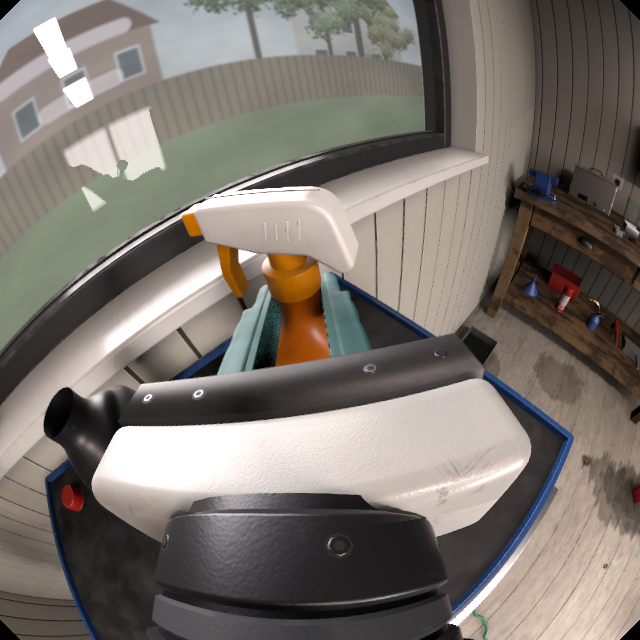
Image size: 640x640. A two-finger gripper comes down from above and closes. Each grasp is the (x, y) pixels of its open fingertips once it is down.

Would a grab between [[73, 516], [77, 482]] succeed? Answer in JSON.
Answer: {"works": true}

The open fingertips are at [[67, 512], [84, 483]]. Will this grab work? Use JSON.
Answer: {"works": true}

